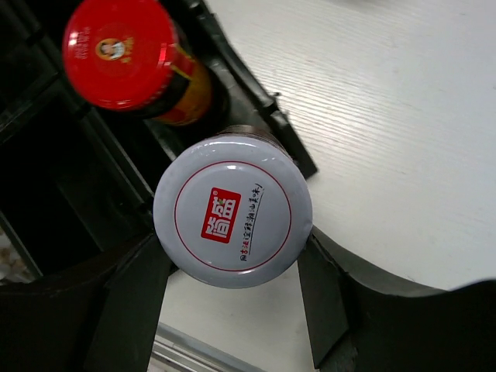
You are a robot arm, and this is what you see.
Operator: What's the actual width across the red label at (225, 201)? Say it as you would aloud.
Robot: eleven millimetres
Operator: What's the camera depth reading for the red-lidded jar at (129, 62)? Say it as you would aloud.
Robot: one hundred sixty-three millimetres
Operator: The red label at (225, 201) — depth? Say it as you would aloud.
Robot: one hundred fourteen millimetres
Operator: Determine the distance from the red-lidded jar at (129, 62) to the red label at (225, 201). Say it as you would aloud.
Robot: one hundred four millimetres
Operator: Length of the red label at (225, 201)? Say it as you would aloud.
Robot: twenty millimetres
